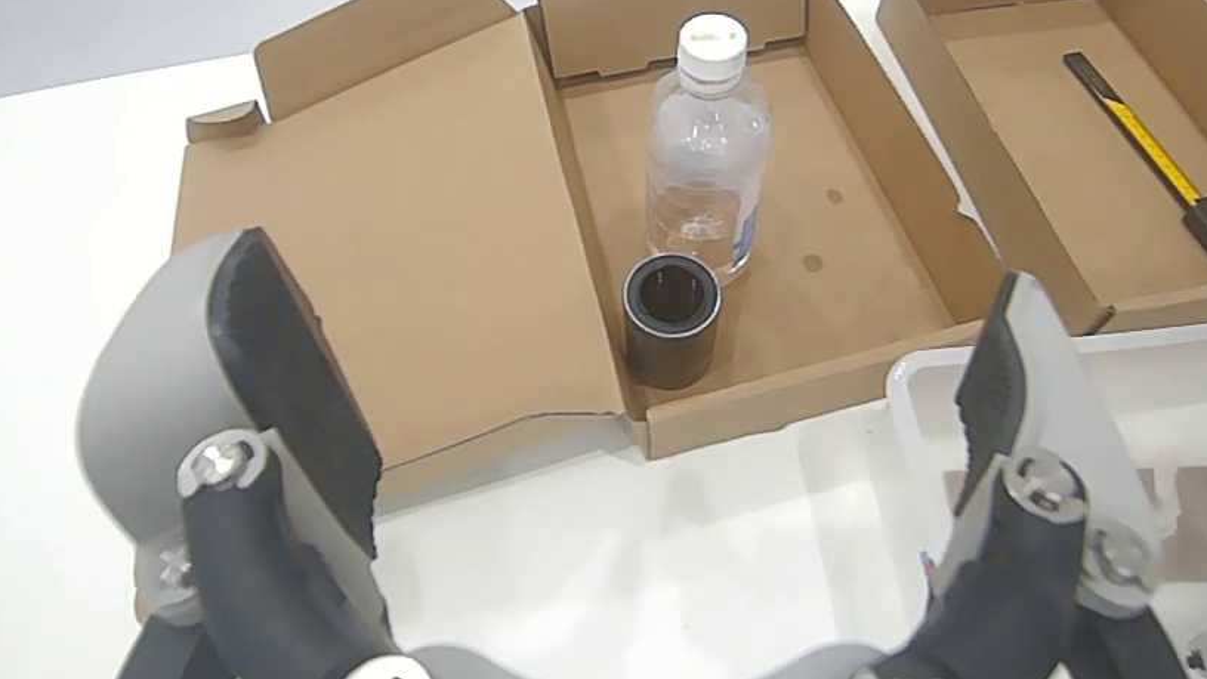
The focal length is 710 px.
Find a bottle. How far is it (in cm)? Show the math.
Location: (706, 157)
Edge pixels: (648, 139), (767, 153)
Span in the image = √((767 - 648)² + (153 - 139)²) = 120 px
Physical span ≈ 5.9 cm
Depth = focal length · physical span / span in the image = 710 · 5.9 / 120 = 34.9 cm
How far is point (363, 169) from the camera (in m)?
0.466
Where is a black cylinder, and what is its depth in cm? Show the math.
Location: (673, 298)
Edge pixels: (626, 322), (716, 322)
Span in the image = 716 - 626 = 90 px
Physical span ≈ 4.5 cm
Depth = focal length · physical span / span in the image = 710 · 4.5 / 90 = 35.5 cm
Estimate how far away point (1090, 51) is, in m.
0.562
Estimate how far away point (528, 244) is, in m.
0.399
